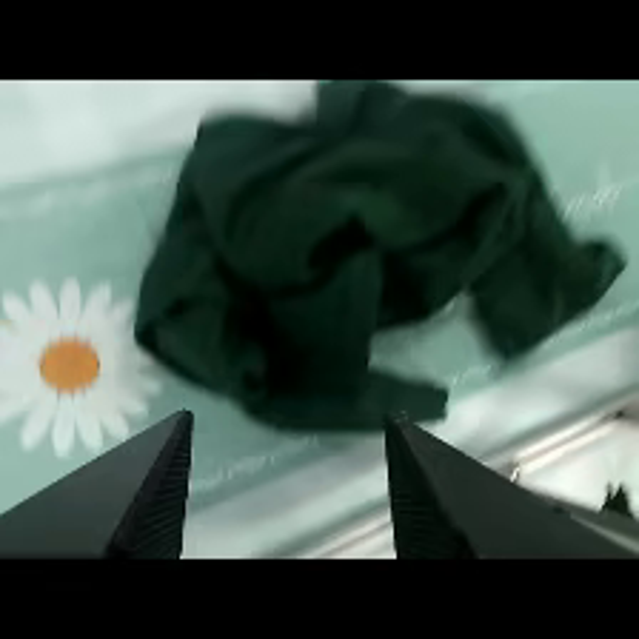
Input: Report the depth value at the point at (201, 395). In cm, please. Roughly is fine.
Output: Maybe 49 centimeters.
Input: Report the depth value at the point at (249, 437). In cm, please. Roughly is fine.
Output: Maybe 50 centimeters.
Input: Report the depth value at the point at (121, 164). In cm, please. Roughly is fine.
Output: Maybe 48 centimeters.
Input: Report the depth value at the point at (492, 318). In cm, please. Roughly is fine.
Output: Maybe 58 centimeters.
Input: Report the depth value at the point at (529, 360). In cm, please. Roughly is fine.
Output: Maybe 60 centimeters.
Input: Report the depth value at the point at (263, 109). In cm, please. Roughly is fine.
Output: Maybe 53 centimeters.
